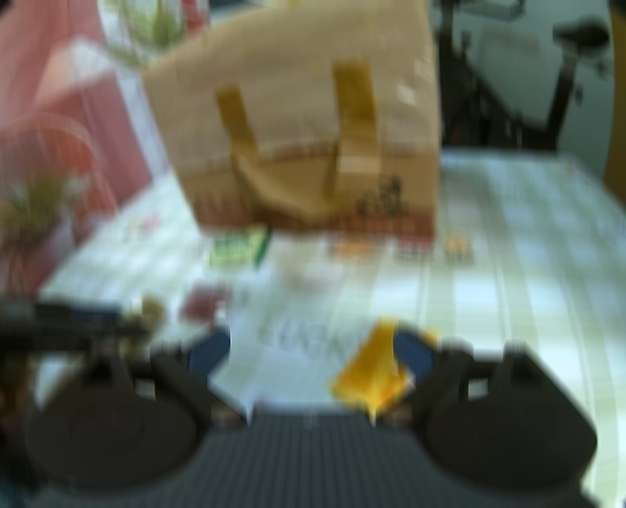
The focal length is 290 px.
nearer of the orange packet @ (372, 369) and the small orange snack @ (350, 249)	orange packet
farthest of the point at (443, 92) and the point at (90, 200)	point at (443, 92)
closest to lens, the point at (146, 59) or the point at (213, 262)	point at (213, 262)
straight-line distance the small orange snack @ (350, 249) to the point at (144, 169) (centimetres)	59.5
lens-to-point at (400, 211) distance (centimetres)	24.0
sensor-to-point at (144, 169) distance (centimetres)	60.4
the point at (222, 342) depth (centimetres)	11.3
